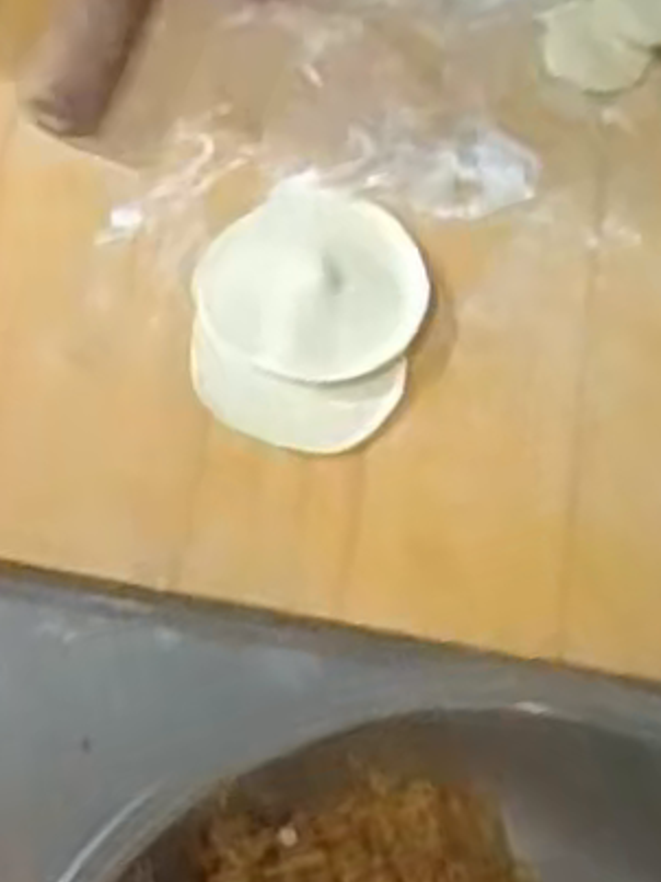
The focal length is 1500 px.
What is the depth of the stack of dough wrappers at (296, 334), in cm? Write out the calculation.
Edges: (310, 177), (310, 456)
Real size: about 10.1 cm
Size in pixels = 456 - 177 = 279 px
Distance = focal length * real size / size in pixels = 1500 * 10.1 / 279 = 54.3 cm
